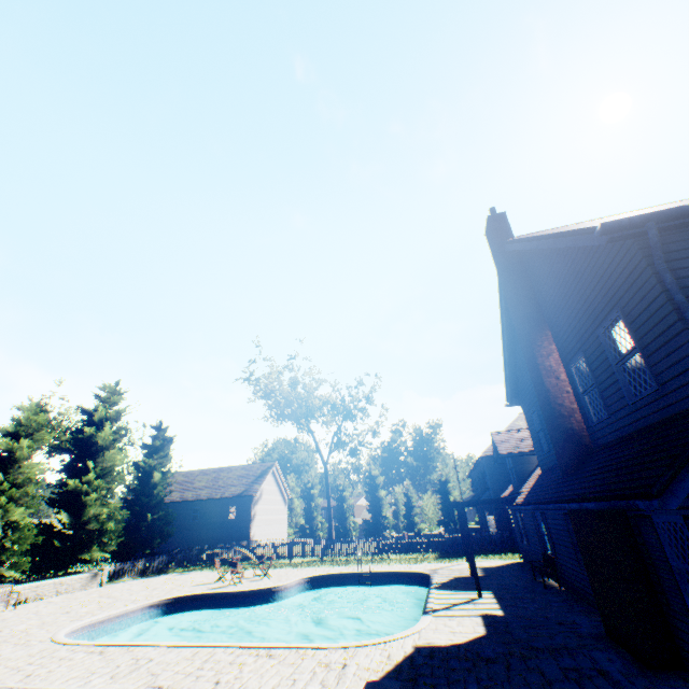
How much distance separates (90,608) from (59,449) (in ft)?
113

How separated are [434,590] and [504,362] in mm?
9601

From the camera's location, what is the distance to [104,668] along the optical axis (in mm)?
8273

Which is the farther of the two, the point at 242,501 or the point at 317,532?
the point at 317,532

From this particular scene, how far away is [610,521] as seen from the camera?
24.6ft

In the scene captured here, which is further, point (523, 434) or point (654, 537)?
point (523, 434)

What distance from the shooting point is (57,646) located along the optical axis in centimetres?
1012

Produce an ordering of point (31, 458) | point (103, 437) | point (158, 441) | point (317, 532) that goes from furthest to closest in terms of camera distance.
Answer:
point (317, 532) > point (158, 441) > point (103, 437) > point (31, 458)

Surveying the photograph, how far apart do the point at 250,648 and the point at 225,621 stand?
9.44 metres

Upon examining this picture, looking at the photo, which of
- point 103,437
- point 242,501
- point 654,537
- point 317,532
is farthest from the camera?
point 317,532

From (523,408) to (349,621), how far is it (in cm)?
1530

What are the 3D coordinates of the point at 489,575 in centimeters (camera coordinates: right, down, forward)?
(686, 1094, 1633)

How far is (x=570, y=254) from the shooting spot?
7988 mm

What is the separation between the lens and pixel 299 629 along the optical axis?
1800cm

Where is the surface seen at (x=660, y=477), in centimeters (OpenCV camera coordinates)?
(399, 168, 436)

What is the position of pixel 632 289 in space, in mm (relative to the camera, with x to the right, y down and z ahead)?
(4993, -961, 5973)

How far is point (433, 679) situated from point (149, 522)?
99.8ft

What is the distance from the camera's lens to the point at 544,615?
998 cm

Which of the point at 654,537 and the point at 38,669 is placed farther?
the point at 38,669

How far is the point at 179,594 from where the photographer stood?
16.5 metres

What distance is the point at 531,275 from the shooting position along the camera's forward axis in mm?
10695

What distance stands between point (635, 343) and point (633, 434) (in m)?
1.91

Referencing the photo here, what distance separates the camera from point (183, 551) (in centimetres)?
2881
